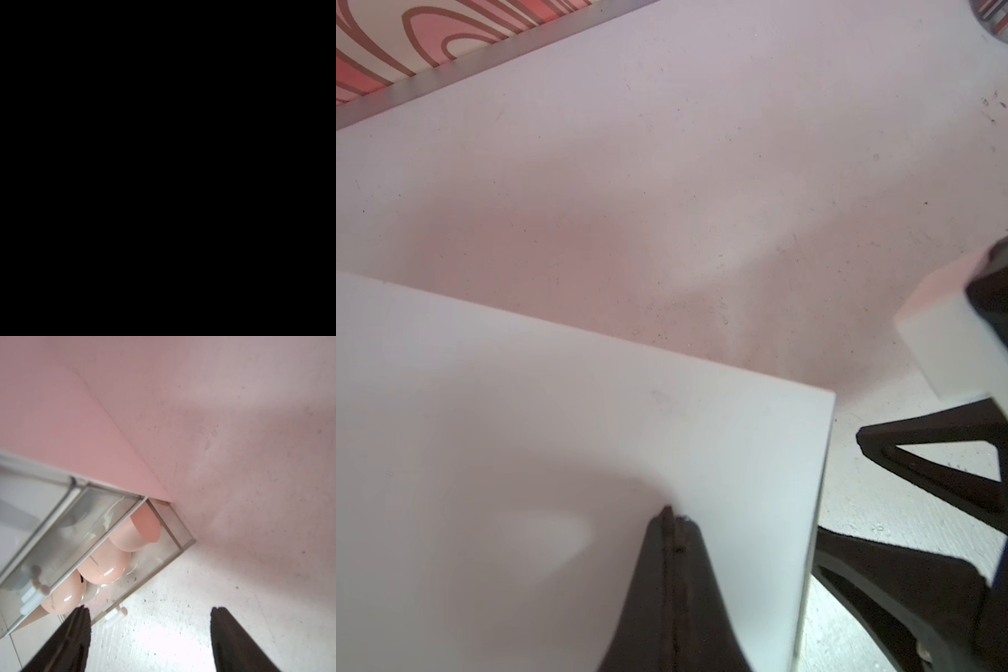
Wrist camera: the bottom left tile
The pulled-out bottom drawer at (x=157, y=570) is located 5.8 cm from the end effector's fingertips.
